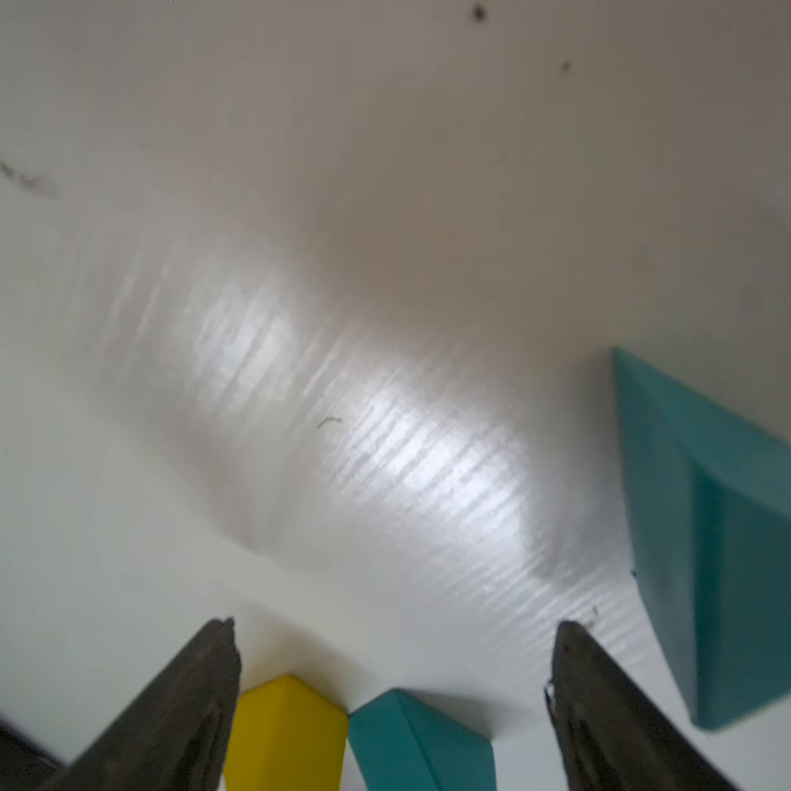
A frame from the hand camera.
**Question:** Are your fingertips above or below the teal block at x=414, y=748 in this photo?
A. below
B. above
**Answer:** B

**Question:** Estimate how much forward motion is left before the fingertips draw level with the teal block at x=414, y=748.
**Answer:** 0.8 cm

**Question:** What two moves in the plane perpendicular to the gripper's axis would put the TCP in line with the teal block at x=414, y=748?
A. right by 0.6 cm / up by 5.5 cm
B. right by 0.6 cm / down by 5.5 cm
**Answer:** B

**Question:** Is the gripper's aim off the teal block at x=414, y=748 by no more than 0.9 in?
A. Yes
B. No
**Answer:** B

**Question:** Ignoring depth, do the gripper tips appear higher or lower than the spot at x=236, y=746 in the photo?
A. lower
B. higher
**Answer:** B

